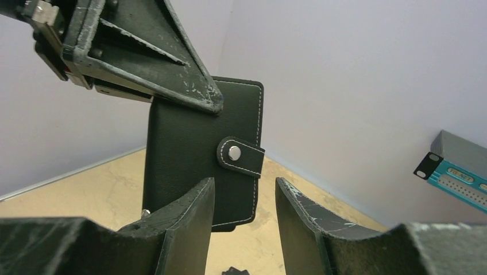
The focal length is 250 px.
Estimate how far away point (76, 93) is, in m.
0.536
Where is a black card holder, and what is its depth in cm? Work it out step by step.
Pixel: (193, 137)
Edges: (147, 148), (263, 158)
Size in pixels = √((263 − 147)² + (158 − 148)²) = 116 px
True size ≈ 7.9 cm
Distance = focal length × true size ÷ size in pixels = 250 × 7.9 ÷ 116 = 17.0 cm
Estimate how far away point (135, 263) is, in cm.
4.8
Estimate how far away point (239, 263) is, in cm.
48.5
